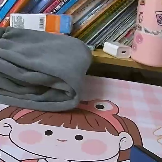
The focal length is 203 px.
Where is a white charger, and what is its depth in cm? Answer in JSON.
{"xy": [118, 50], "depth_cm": 40.4}
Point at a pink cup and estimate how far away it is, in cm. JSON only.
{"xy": [154, 26], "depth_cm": 34.8}
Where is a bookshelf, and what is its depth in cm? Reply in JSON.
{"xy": [97, 56], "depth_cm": 42.1}
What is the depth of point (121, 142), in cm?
22.8
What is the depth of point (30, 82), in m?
0.266
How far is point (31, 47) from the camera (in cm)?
31.6
